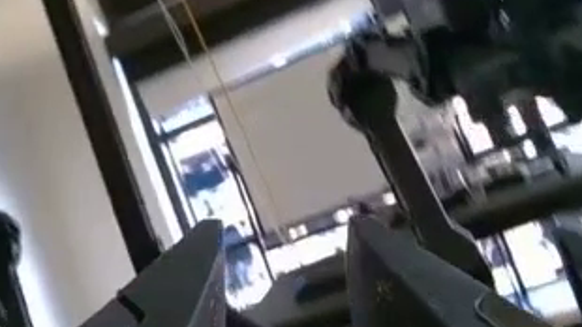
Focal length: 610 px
the depth at point <87, 215> (feet)? Leave out the unit.
12.3
In three-dimensional space, how far apart are point <198, 324> and point <87, 215> (feet)? Leave out the unit.
12.8
How far apart, point to point, are point <344, 145> and point <53, 215> (feet)? Leave out the unit.
6.0
